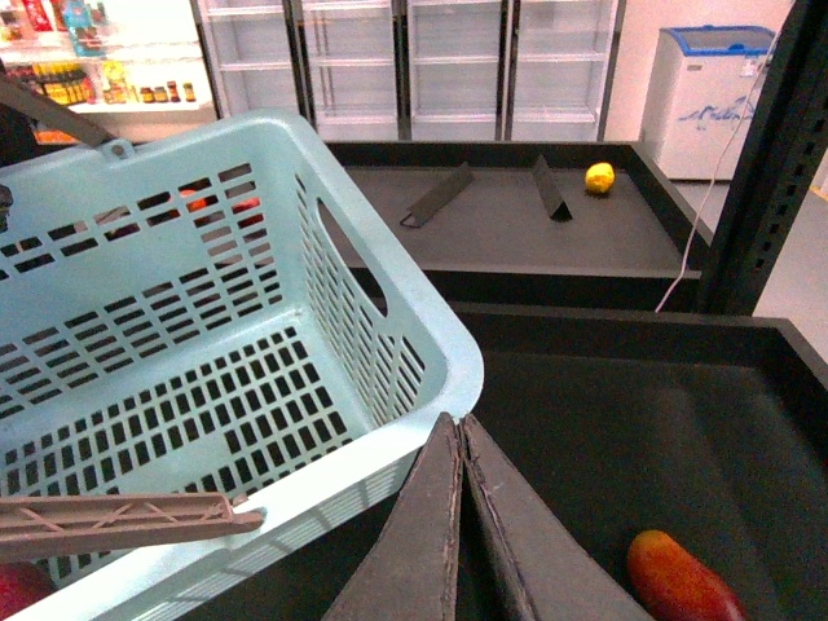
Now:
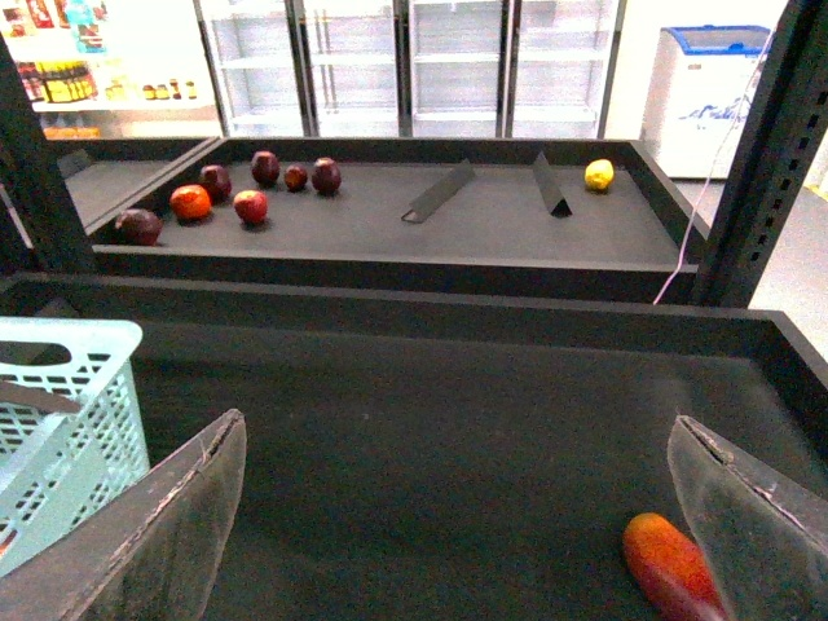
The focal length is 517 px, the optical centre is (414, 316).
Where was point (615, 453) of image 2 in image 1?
[618, 466]
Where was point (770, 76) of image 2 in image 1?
[775, 81]
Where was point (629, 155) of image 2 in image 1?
[630, 158]
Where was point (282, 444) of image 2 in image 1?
hidden
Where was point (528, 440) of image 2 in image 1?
[530, 452]
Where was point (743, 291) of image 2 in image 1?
[747, 298]
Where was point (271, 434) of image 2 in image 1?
hidden
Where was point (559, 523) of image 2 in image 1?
hidden
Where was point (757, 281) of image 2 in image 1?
[762, 288]
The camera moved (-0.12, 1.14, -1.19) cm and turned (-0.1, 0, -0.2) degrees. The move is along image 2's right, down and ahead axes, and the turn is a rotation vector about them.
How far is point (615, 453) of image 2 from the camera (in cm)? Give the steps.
Same point in image 1: (618, 466)
Lens distortion: small
Corrected for the turn = (618, 466) rotated by (0.1, 0, 0.2) degrees = (617, 466)
Parallax in y = 466 − 453 = 13 px
Pixels from centre = 466 − 316 = 150 px
Depth = (focal length × move down − pixels from centre × move ahead) ÷ parallax = (517 × 1.14 − 150 × (-1.19)) ÷ 13 = (589.38 − (-178.5)) ÷ 13 = 767.88 ÷ 13 = 59.1 cm
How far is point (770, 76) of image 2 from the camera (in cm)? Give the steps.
Same point in image 1: (775, 81)
Lens distortion: small
Corrected for the turn = (775, 81) rotated by (0.1, 0, 0.2) degrees = (776, 81)
Parallax in x = 776 − 770 = 6 px, too small to triangulate
Depth ≈ 58.2 cm
